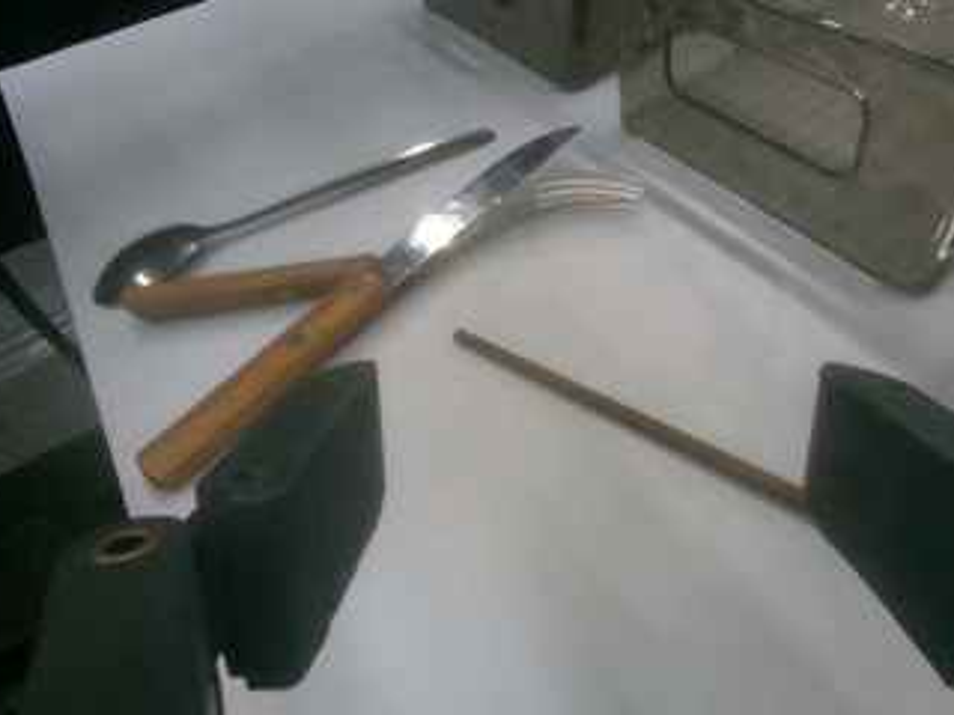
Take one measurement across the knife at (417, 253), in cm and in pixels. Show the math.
Real size ≈ 20.0 cm
Edge pixels: (148, 478), (567, 129)
Size in pixels = √((567 − 148)² + (478 − 129)²) = 545 px
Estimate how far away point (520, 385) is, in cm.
21.4
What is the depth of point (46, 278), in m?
1.229
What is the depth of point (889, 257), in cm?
21.1
